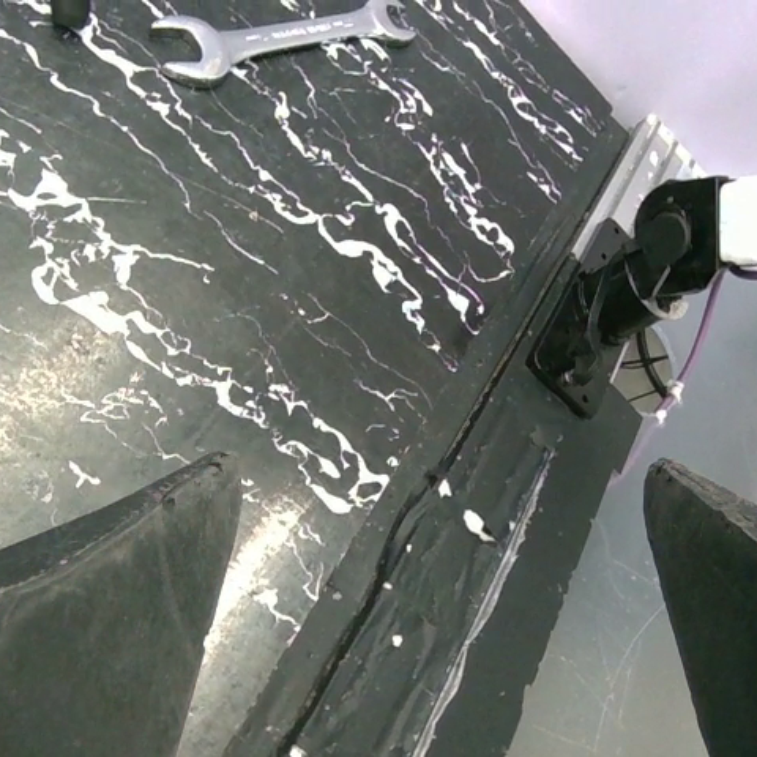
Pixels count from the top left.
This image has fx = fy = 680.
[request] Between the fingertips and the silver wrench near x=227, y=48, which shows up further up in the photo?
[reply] the silver wrench near x=227, y=48
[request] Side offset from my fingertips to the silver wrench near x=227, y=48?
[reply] left: 0.142m
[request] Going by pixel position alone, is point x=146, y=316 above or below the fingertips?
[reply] above
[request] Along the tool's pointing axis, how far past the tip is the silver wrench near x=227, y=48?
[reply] 0.367m
